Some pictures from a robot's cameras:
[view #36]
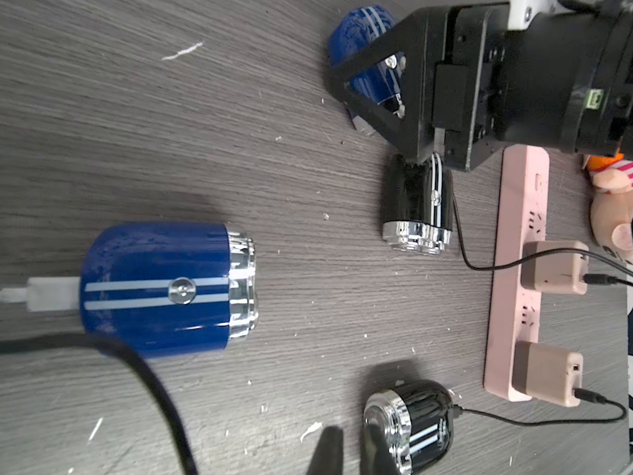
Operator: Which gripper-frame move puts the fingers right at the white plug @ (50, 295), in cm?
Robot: 12 cm left, 1 cm up, 5 cm forward
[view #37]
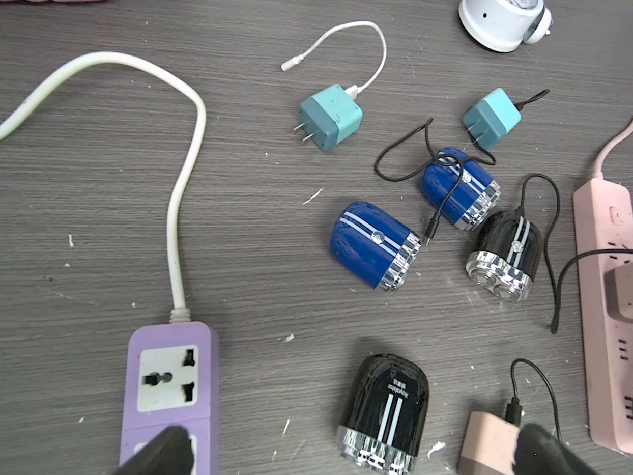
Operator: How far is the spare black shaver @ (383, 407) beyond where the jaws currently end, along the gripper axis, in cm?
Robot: 10 cm
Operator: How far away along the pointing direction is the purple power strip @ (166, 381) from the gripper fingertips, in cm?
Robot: 9 cm
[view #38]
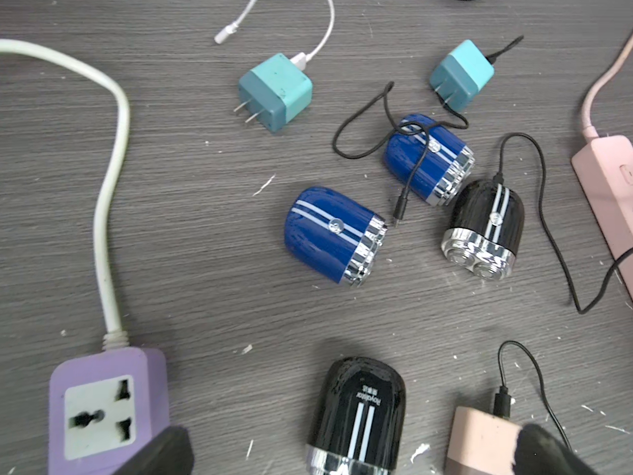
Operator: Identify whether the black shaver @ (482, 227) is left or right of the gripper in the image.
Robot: Right
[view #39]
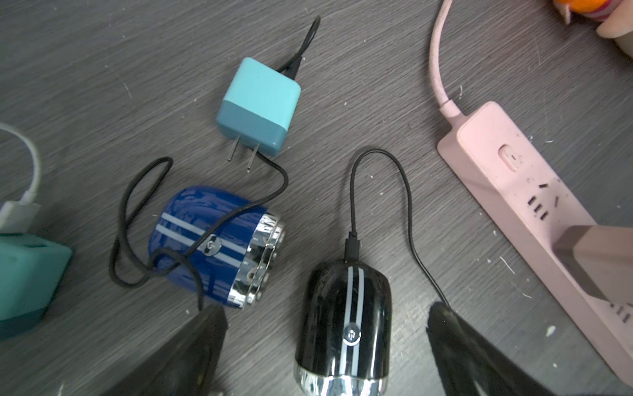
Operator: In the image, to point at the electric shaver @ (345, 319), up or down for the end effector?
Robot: Down
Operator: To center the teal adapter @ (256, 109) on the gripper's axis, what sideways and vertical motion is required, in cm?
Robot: 4 cm left, 7 cm up
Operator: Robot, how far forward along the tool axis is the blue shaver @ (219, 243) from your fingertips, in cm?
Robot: 3 cm
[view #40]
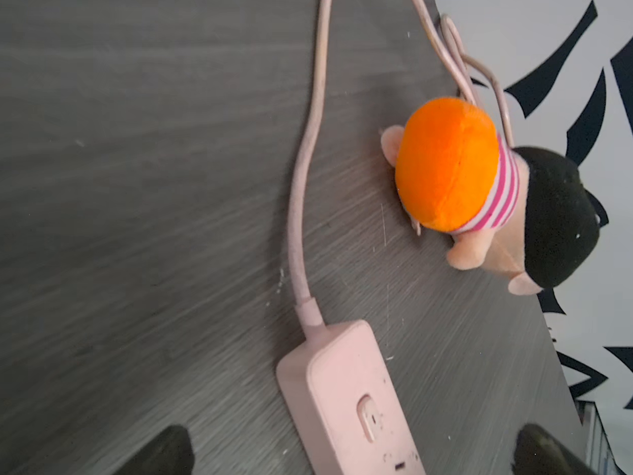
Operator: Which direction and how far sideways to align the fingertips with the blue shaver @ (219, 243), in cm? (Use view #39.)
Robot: 5 cm left
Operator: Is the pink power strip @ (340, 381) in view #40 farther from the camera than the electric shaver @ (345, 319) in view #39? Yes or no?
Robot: Yes
